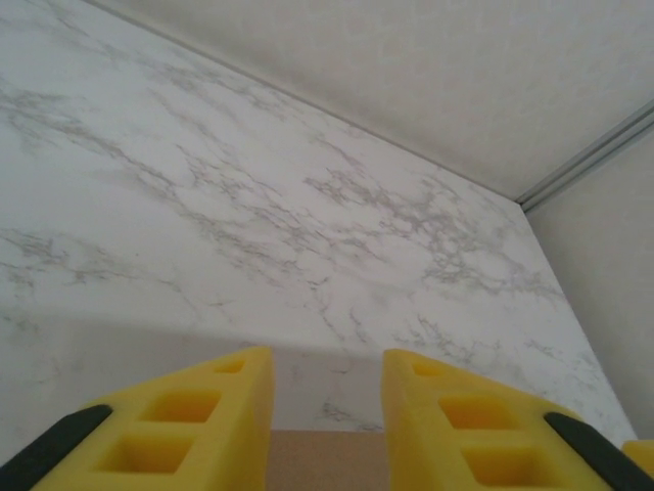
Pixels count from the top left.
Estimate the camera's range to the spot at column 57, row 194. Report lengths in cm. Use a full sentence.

The spot at column 57, row 194 has a depth from the camera of 31.5 cm.

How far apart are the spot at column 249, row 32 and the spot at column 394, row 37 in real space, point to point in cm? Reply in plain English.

Straight-line distance, the spot at column 249, row 32 to the spot at column 394, row 37: 20.5 cm.

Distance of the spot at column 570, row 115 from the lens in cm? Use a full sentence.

The estimated depth of the spot at column 570, row 115 from the camera is 72.8 cm.

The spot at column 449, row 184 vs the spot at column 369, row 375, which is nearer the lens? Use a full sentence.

Between the spot at column 369, row 375 and the spot at column 449, row 184, the nearer to the camera turns out to be the spot at column 369, row 375.

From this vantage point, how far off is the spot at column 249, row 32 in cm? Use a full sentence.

The scene depth at the spot at column 249, row 32 is 54.6 cm.

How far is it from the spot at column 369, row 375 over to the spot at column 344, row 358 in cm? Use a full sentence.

The real-world distance between the spot at column 369, row 375 and the spot at column 344, row 358 is approximately 3.0 cm.

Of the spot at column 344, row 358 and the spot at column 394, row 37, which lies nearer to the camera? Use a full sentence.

From the camera's viewpoint, the closer of the spot at column 344, row 358 and the spot at column 394, row 37 is the spot at column 344, row 358.

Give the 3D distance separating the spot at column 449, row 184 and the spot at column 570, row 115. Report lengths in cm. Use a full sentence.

Measured point to point, the spot at column 449, row 184 and the spot at column 570, row 115 are 26.1 cm apart.

